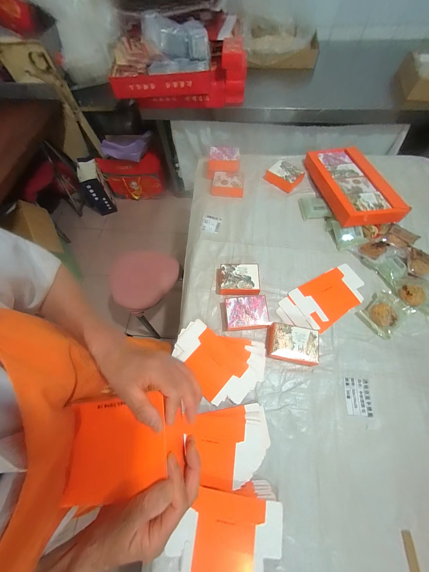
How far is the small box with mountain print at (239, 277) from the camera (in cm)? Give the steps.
Endpoints: (218, 279), (259, 279)
True size ≈ 14.1 cm
Size in the image = 259 - 218 = 41 px
Focal length ≈ 210 px
Depth = focal length * true size / size in the image = 210 * 14.1 / 41 = 72.2 cm
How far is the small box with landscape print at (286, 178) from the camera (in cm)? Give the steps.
Endpoints: (271, 166), (299, 184)
True size ≈ 14.4 cm
Size in the image = sqrt((299 - 271)^2 + (184 - 166)^2) = 33 px
Depth = focal length * true size / size in the image = 210 * 14.4 / 33 = 91.6 cm
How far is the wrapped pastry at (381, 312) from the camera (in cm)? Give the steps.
Endpoints: (370, 300), (397, 327)
True size ≈ 12.0 cm
Size in the image = sqrt((397 - 370)^2 + (327 - 300)^2) = 38 px
Depth = focal length * true size / size in the image = 210 * 12.0 / 38 = 66.3 cm
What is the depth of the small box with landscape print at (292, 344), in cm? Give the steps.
Endpoints: (266, 338), (319, 350)
True size ≈ 16.0 cm
Size in the image = sqrt((319 - 266)^2 + (350 - 338)^2) = 54 px
Depth = focal length * true size / size in the image = 210 * 16.0 / 54 = 62.2 cm
